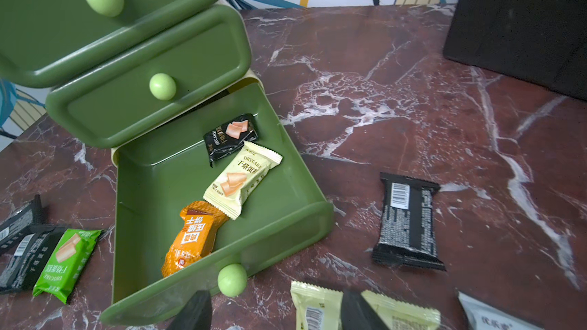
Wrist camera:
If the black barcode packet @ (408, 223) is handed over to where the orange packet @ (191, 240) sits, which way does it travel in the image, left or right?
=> left
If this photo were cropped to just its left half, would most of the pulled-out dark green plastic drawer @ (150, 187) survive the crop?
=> yes
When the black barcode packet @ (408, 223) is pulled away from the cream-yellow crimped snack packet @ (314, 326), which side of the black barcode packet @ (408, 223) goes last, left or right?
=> left
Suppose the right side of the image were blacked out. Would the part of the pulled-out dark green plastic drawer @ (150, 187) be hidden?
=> no
